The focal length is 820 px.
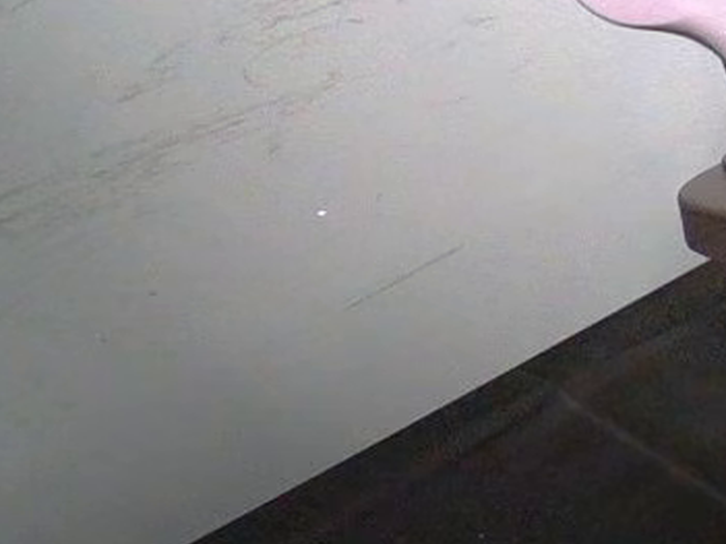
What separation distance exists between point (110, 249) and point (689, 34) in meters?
0.560

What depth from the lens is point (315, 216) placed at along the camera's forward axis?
2.301ft

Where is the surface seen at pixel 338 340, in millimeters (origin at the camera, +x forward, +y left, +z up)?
(736, 23, -62)

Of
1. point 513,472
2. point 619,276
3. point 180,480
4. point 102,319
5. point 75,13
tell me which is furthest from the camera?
point 619,276

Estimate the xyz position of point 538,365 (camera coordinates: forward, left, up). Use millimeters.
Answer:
(446, -96, -51)

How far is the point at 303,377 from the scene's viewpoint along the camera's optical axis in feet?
2.403

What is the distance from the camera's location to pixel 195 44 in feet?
2.082

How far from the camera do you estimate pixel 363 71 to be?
0.685 m

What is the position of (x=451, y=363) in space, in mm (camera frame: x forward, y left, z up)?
(783, -85, -88)

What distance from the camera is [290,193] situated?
68.8 centimetres

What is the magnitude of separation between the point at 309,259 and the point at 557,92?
0.273 m

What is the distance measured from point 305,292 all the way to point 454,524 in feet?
1.231

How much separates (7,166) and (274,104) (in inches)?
8.29

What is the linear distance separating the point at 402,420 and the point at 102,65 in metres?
0.411

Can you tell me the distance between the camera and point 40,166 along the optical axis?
2.024ft

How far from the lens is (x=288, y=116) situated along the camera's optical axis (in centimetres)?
67.3

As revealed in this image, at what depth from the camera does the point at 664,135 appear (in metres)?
0.803

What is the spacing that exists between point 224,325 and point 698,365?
1.349 feet

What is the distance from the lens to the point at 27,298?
63.6cm

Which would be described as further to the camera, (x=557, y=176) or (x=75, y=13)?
(x=557, y=176)

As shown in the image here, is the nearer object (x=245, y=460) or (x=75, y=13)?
(x=75, y=13)

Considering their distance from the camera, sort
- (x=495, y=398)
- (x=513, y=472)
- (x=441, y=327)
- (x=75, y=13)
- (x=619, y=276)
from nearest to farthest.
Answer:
(x=513, y=472) < (x=495, y=398) < (x=75, y=13) < (x=441, y=327) < (x=619, y=276)

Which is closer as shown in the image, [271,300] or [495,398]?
[495,398]
